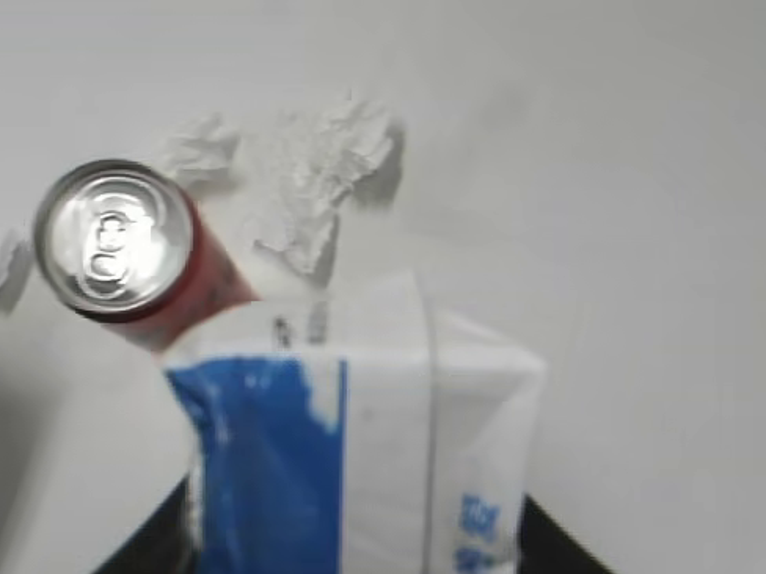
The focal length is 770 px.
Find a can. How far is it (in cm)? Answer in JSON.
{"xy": [126, 251], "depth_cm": 25.3}
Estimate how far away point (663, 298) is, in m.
0.381
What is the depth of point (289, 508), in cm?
7.4
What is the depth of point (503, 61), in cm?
41.1
